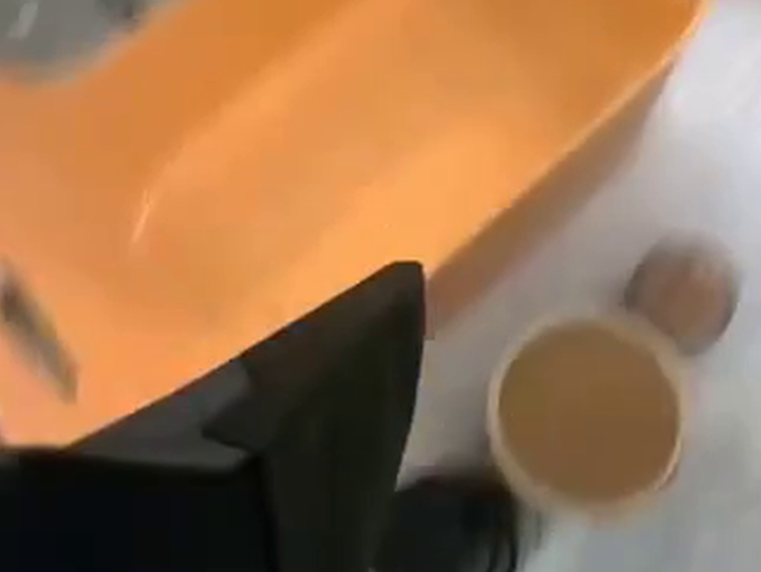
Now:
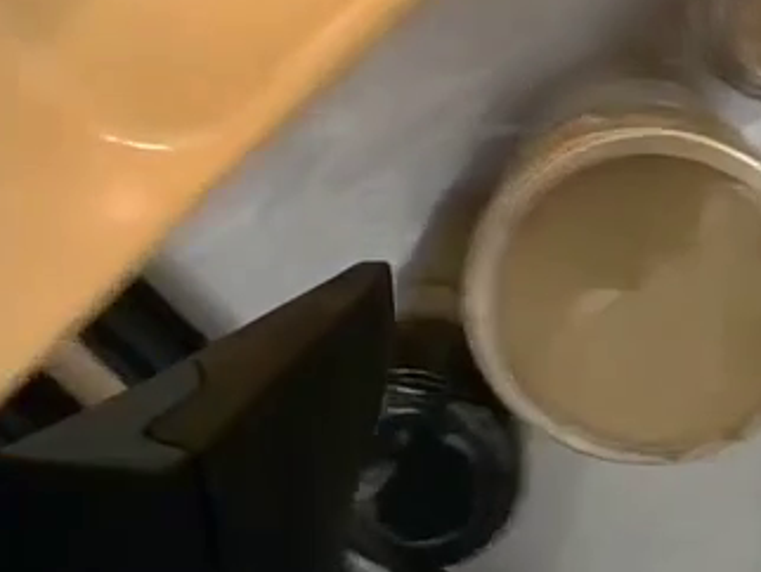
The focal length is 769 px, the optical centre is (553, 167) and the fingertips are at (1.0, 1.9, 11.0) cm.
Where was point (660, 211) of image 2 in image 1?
[604, 366]
